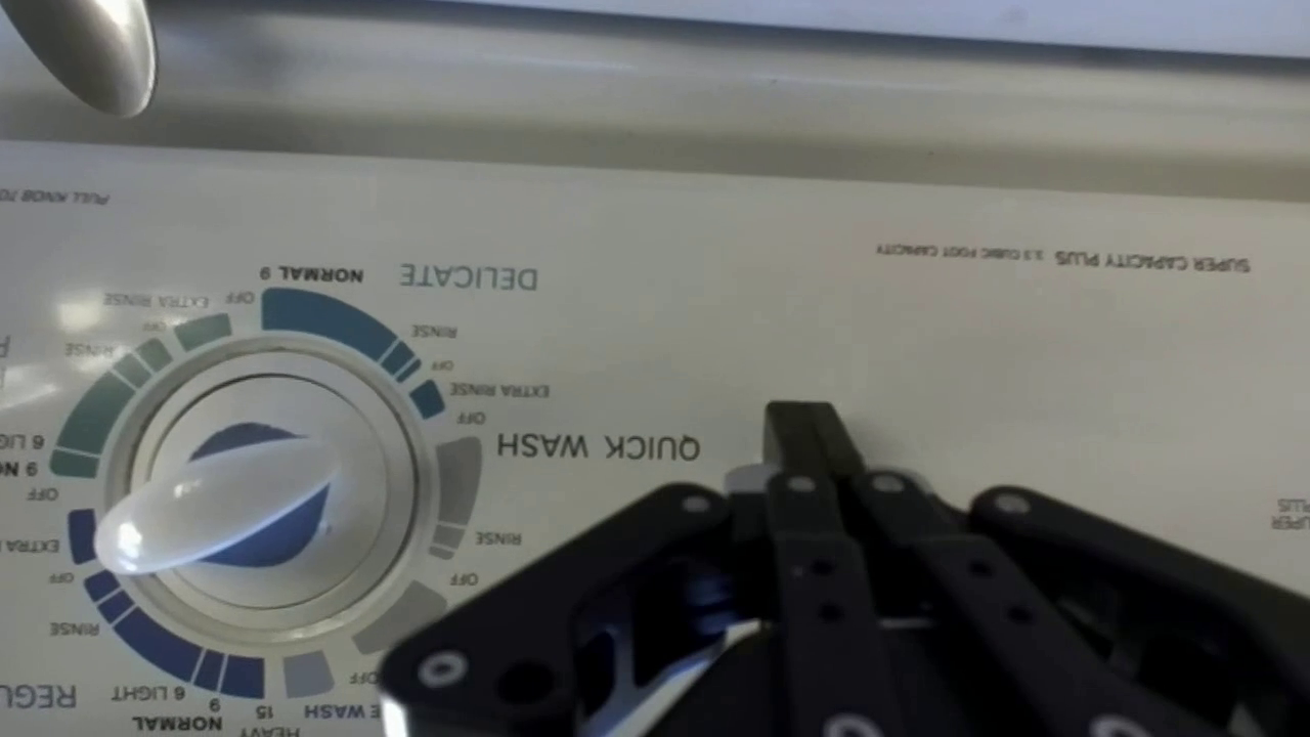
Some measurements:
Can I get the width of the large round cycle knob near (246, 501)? 6 cm.
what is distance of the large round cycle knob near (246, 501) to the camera 14 cm.
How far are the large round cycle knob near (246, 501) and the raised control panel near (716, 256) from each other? 11 cm.
